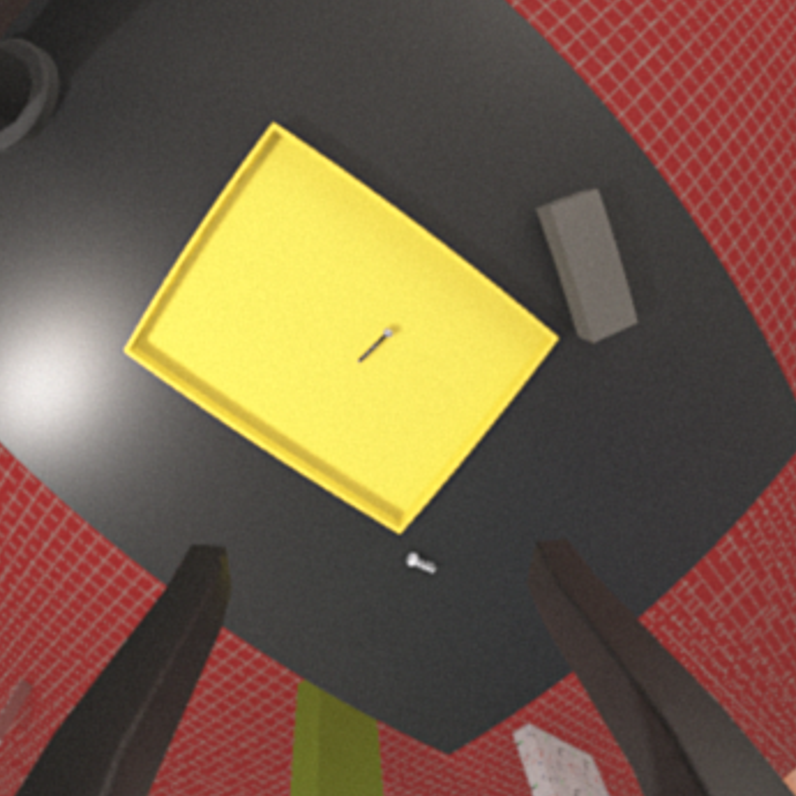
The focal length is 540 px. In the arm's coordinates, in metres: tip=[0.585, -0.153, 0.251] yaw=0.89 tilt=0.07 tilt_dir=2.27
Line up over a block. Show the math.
Block: pixel (589, 264)
Going straight down, the gripper lands at: (353, 353)
Error right in the image ~ 0.164 m
Error up in the image ~ 0.070 m
Image right, in the arm's axes = (cos(yaw), sin(yaw)) = (cos(0.89), sin(0.89)) = (0.629, 0.777)
Image up, in the arm's axes = (-sin(yaw), cos(yaw)) = (-0.777, 0.629)
Move = error right * image right + error up * image up = 0.164 * (0.629, 0.777) + 0.070 * (-0.777, 0.629) = (0.049, 0.171) m
Target = tip + move = (0.585, -0.153) + (0.049, 0.171) = (0.634, 0.018) m
Length of the move = sqrt(0.049**2 + 0.171**2) = 0.178 m
Lined up before the move (within 0.02 m)? 0.178 >= 0.02, so no
